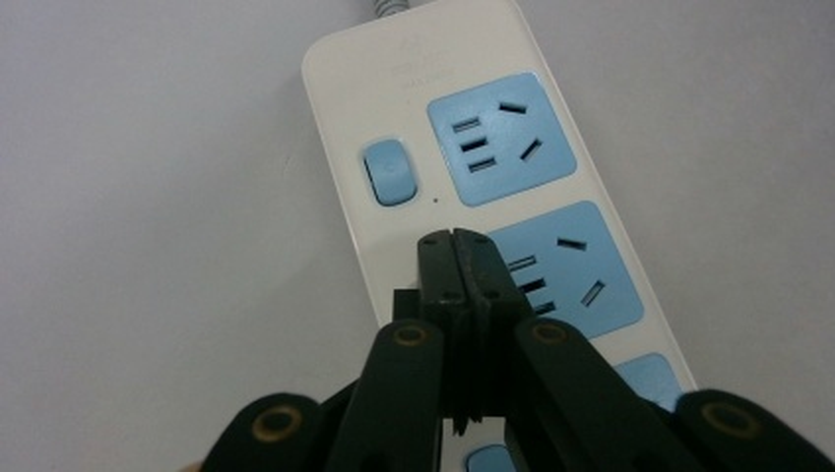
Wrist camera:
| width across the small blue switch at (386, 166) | 1.2 cm. |
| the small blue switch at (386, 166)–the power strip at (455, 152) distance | 2.0 cm. |
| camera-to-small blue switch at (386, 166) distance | 12.0 cm. |
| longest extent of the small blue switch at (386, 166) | 1.8 cm. |
